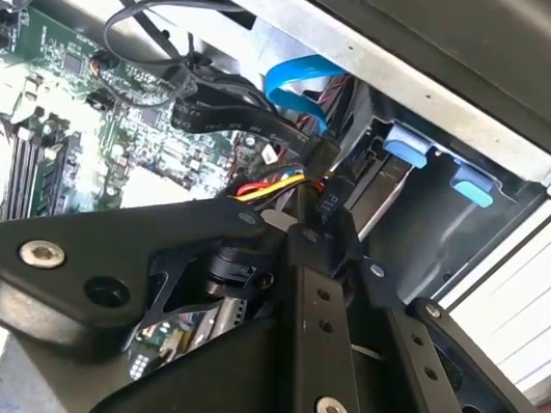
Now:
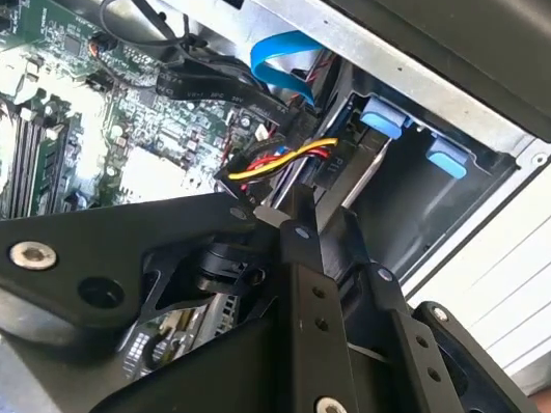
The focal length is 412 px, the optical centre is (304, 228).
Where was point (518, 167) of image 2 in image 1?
[549, 197]
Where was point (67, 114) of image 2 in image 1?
[66, 133]
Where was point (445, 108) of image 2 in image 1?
[475, 137]
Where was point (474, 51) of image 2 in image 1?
[508, 78]
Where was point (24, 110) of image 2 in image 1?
[22, 129]
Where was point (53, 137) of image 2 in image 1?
[51, 157]
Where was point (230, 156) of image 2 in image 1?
[234, 175]
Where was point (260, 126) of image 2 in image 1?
[267, 146]
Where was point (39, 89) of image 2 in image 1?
[38, 108]
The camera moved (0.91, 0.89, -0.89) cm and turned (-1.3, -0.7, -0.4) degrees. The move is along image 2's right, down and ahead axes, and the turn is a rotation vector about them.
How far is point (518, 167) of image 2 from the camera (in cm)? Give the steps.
In image 1: (549, 197)
Lens distortion: small
Corrected for the turn = (549, 197) rotated by (1.3, 0.7, 0.4) degrees = (557, 189)
Disparity in x = 557 - 518 = 39 px
Pixels from centre = 557 - 304 = 253 px
Depth = (focal length × move right - pixels from centre × move ahead) / disparity = (412 × 0.91 - 253 × (-0.89)) / 39 = (374.92 - (-225.17)) / 39 = 600.09 / 39 = 15.4 cm
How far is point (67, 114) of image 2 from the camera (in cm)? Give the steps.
In image 1: (66, 133)
Lens distortion: small
Corrected for the turn = (66, 133) rotated by (1.3, 0.7, 0.4) degrees = (72, 122)
Disparity in y = 122 - 114 = 8 px, too small to triangulate
Estimated depth ≈ 32.1 cm
